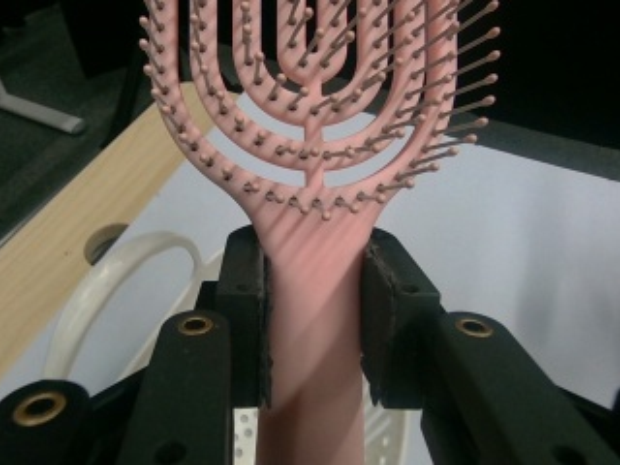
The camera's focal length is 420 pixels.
<question>Distance from camera: which is greater, the spot at (281, 146) or the spot at (467, 157)?
Options: the spot at (281, 146) | the spot at (467, 157)</question>
<answer>the spot at (467, 157)</answer>
<question>Estimate the distance from the camera to the spot at (483, 266).
Options: 63 centimeters | 35 centimeters</question>
<answer>35 centimeters</answer>
<question>Verify: the spot at (425, 316) has smaller depth from the camera than the spot at (504, 272).
Options: No | Yes</question>
<answer>Yes</answer>
<question>What's the z-distance of the spot at (287, 351) from the camera?
Options: 13 centimeters | 9 centimeters</question>
<answer>9 centimeters</answer>
<question>Depth reading at the spot at (289, 268)?
Options: 5 centimeters | 9 centimeters</question>
<answer>9 centimeters</answer>
